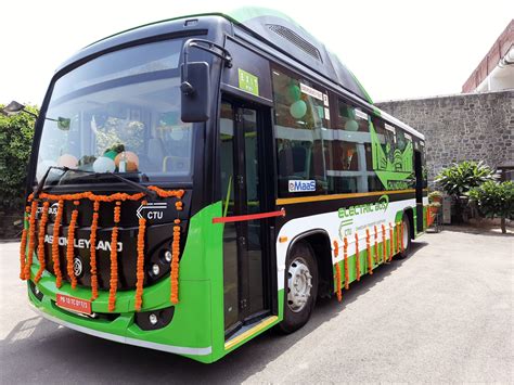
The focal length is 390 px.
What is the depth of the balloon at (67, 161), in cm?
348.6
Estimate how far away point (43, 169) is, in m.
3.748
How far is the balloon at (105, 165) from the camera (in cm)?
319.2
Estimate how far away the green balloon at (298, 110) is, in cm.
425.0
